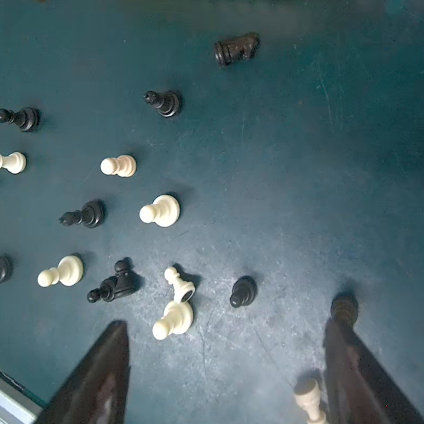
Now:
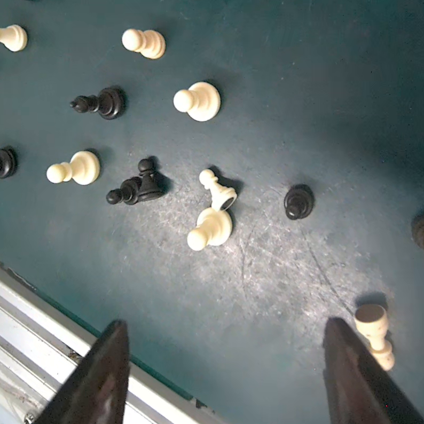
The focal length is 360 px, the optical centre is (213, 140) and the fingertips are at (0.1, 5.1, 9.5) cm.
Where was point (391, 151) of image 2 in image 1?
[310, 245]
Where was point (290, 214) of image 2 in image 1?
[233, 303]
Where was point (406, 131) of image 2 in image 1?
[319, 228]
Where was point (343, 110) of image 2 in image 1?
[272, 213]
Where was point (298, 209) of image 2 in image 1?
[241, 298]
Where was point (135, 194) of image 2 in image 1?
[112, 292]
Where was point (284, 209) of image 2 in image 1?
[230, 298]
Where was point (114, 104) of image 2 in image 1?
[95, 215]
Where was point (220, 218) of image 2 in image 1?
[181, 309]
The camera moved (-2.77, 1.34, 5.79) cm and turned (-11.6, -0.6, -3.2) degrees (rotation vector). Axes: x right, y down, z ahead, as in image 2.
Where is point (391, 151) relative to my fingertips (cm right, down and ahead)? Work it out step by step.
Match in image 1: (310, 245)
Lens distortion: small
Without the rotation = (310, 245) rotated by (11.6, 0.6, 3.2) degrees = (306, 175)
Disparity in x = 306 - 391 = -85 px
Pixels from centre = 306 - 213 = 93 px
Depth = (focal length * move right - pixels from centre * move ahead) / disparity = (360 * (-2.77) - 93 * 5.79) / (-85) = (-997.2 - 538.47) / (-85) = -1535.67 / (-85) = 18.1 cm
Right of the camera = (x - centre x) * depth / focal length = (391 - 213) * 18.1 / 360 = 8.9 cm
Down from the camera = (y - centre y) * depth / focal length = (151 - 140) * 18.1 / 360 = 0.6 cm
Offset = (right, down, depth) - fingertips = (8.9, 0.6, 18.1) - (0.1, 5.1, 9.5) = (8.8, -4.5, 8.6) cm
If I closed now, would that point be between the fingertips? no
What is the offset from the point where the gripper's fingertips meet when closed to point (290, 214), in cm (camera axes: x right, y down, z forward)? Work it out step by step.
Match in image 1: (233, 303)
Lens distortion: small
Without the rotation = (233, 303) rotated by (11.6, 0.6, 3.2) degrees = (229, 222)
Disparity in x = 229 - 290 = -61 px
Pixels from centre = 229 - 213 = 16 px
Depth = (focal length * move right - pixels from centre * move ahead) / disparity = (360 * (-2.77) - 16 * 5.79) / (-61) = (-997.2 - 92.64) / (-61) = -1089.84 / (-61) = 17.9 cm
Right of the camera: about 3.8 cm
Down from the camera: about 3.4 cm
Offset = (right, down, depth) - fingertips = (3.8, 3.4, 17.9) - (0.1, 5.1, 9.5) = (3.7, -1.7, 8.4) cm
If I closed now, would that point be between the fingertips? no
